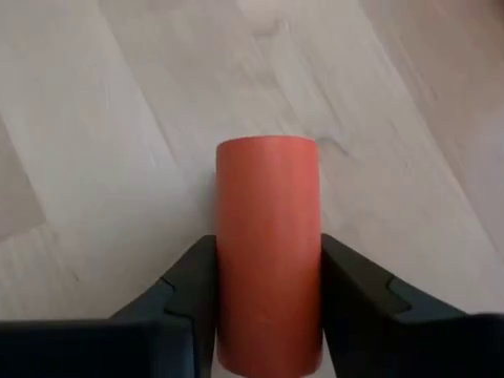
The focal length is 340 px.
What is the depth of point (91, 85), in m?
0.119
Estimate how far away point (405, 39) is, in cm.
13.7
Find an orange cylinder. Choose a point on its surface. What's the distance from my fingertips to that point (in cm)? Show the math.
Where the fingertips would meet: at (267, 248), depth ≈ 10.9 cm
Orange cylinder: at (269, 345), depth ≈ 8.0 cm
Ahead = object depth - fingertip depth = 8.0 - 10.9 = -2.9 cm
Right of the fingertips ≈ -0.2 cm
Down from the fingertips ≈ 1.8 cm
Straight-line distance = √(ahead² + right² + down²) = √((-2.9)² + (-0.2)² + 1.8²) = 3.4 cm
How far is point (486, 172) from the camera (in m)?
0.132
